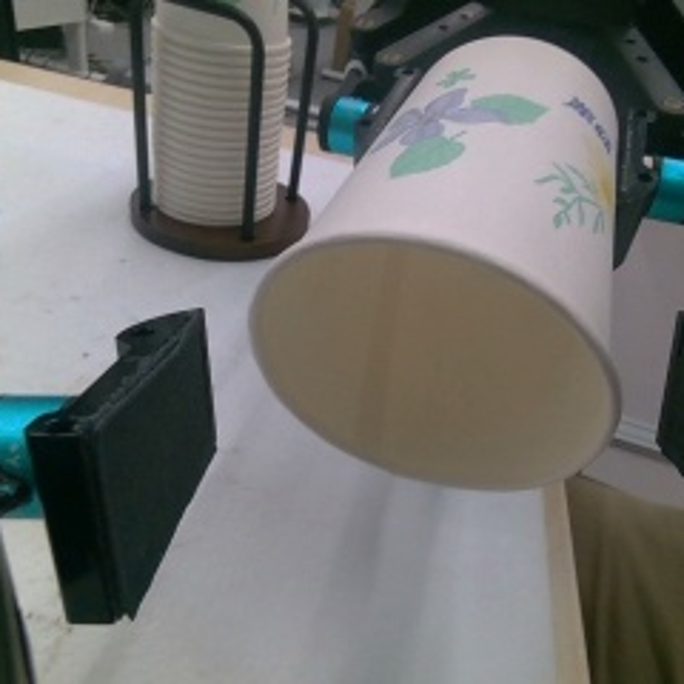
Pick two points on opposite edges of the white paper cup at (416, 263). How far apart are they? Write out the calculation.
Actual size ≈ 5.9 cm
Edge pixels: (274, 265), (610, 262)
Apparent size = √((610 − 274)² + (265 − 262)²) = 336 px
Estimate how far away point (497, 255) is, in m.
0.092
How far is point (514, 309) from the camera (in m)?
0.097
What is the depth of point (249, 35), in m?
0.289
